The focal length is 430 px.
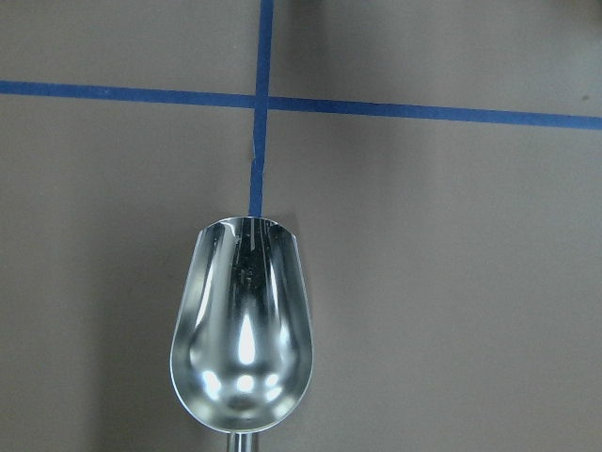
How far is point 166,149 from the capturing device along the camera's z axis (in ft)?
1.089

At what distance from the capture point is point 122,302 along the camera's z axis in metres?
0.330

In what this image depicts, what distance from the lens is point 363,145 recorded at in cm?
33.8

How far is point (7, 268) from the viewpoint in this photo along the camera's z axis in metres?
0.327

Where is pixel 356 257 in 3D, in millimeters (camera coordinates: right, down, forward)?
(42, 26, 337)

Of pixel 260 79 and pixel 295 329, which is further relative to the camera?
pixel 260 79

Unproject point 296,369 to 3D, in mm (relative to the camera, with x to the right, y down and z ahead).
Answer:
(-4, 102, 305)

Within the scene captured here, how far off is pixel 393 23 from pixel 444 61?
0.050 m

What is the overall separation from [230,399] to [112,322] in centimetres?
11.0

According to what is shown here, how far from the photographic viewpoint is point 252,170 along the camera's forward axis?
0.334 m

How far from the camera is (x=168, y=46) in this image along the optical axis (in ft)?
1.091

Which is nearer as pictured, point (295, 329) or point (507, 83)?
point (295, 329)

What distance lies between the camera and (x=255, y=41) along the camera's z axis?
13.18 inches

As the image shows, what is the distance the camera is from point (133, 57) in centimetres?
33.1

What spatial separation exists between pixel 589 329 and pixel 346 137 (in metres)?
0.245

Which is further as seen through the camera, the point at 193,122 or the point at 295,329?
the point at 193,122

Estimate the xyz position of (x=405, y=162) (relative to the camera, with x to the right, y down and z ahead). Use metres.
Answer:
(0.081, -0.048, 0.339)

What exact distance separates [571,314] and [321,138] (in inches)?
9.51

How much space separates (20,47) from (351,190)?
0.274m

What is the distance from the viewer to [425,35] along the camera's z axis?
34.0cm

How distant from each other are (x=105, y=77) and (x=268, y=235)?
0.568 ft
